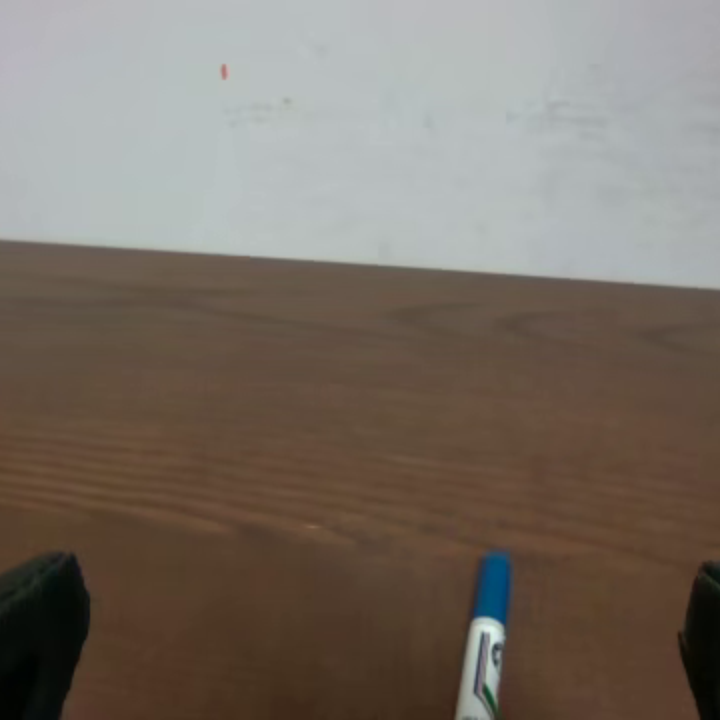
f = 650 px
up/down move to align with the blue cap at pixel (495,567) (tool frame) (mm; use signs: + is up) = -149
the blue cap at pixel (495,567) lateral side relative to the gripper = right
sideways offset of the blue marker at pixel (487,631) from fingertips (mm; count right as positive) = 44
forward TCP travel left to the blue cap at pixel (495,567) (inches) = 6
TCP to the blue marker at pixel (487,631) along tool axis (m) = 0.12
